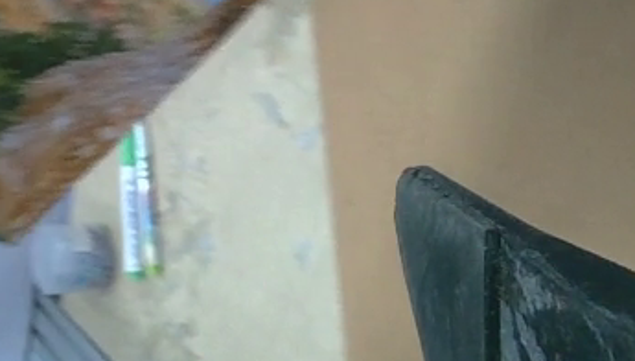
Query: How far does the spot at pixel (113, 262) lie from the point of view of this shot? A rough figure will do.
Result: 69cm
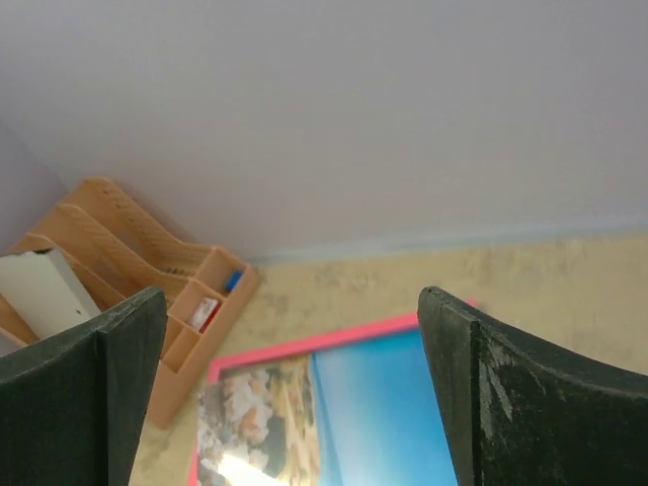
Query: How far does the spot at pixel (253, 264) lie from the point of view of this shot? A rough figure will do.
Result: 92cm
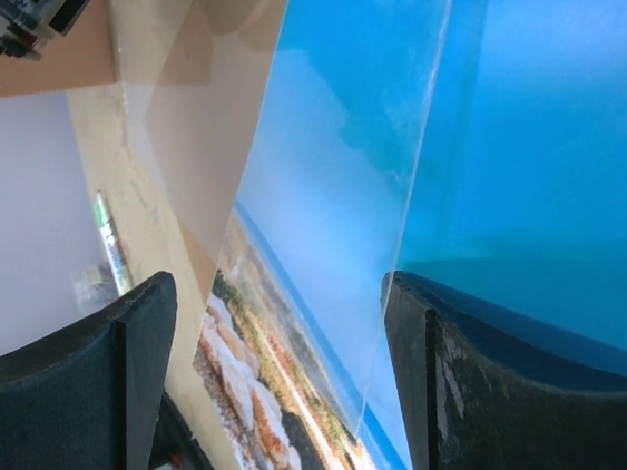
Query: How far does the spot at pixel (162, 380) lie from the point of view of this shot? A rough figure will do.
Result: 13cm
